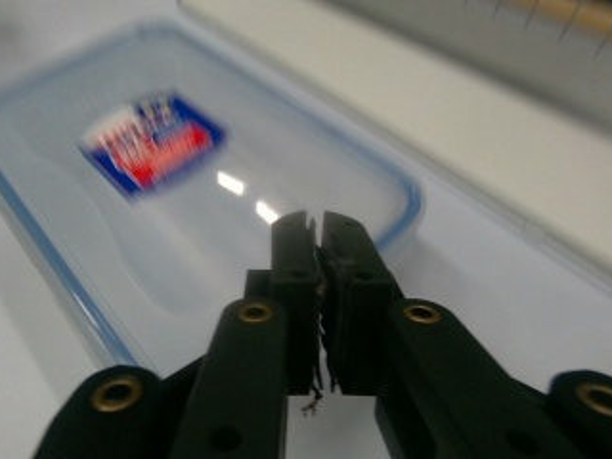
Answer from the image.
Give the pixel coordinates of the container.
155,192
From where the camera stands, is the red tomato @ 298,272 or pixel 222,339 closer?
red tomato not visible
